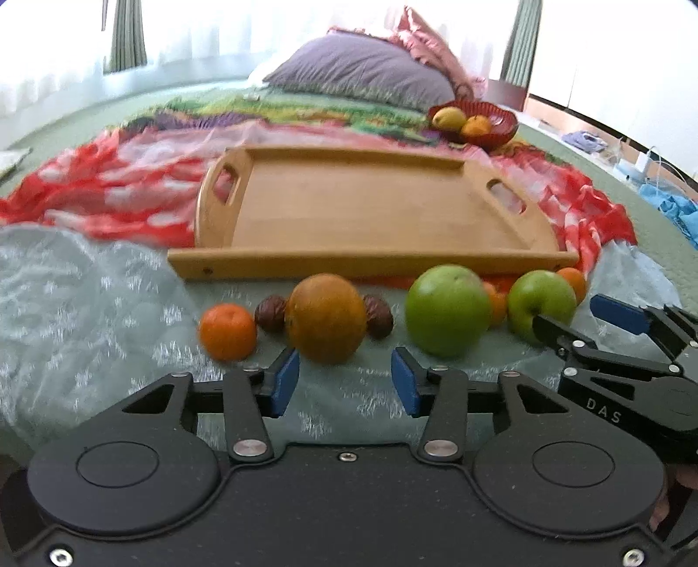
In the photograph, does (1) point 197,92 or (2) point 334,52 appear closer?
(2) point 334,52

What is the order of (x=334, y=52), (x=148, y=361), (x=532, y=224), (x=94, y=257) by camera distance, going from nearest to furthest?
(x=148, y=361), (x=94, y=257), (x=532, y=224), (x=334, y=52)

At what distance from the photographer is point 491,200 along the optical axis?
15.02 inches

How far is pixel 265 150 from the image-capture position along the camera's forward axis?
41.0 centimetres

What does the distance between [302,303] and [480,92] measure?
158.8 centimetres

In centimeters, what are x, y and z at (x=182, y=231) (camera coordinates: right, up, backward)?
(-15.5, 4.0, -27.6)

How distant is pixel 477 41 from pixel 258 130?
1.68 m

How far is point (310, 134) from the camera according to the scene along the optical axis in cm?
53.8

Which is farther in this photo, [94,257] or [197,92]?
[197,92]

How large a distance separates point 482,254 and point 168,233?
0.28m

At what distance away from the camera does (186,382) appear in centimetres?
8.6

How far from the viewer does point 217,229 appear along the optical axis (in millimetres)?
256

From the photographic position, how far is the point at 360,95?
94.5cm

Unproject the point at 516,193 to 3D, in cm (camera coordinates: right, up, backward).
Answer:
(21.1, 10.1, -35.8)

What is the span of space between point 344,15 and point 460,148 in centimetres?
132.3

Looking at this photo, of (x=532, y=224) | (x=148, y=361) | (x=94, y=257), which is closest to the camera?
(x=148, y=361)

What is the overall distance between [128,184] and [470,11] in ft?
6.30

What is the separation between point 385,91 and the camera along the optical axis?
91.9cm

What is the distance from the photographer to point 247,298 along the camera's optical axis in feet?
0.73

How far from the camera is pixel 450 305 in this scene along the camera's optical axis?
0.18 m

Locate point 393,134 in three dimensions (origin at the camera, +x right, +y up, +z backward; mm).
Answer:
(91, 275, -598)

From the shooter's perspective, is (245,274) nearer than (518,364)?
No

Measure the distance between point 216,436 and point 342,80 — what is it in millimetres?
1078
